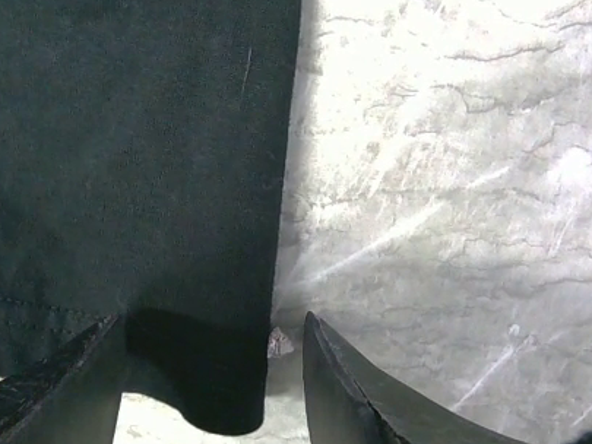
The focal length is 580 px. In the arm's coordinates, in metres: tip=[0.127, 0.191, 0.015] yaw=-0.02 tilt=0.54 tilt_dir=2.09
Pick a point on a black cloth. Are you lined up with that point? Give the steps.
Black cloth: at (21, 114)
Where the gripper would land: (218, 323)
Gap right in the picture ≈ -0.053 m
Gap up in the picture ≈ 0.052 m
Picture right, in the arm's axes = (cos(yaw), sin(yaw)) = (cos(-0.02), sin(-0.02)) = (1.000, -0.020)
Picture up, in the arm's axes = (-sin(yaw), cos(yaw)) = (0.020, 1.000)
Move = gap right × picture right + gap up × picture up = -0.053 × (1.000, -0.020) + 0.052 × (0.020, 1.000) = (-0.052, 0.053) m
New position = tip + move = (0.127, 0.191) + (-0.052, 0.053) = (0.075, 0.244) m
Distance to move = √((-0.052)² + 0.053²) = 0.074 m
Lined up (within 0.02 m)? 0.074 ≥ 0.02, so no
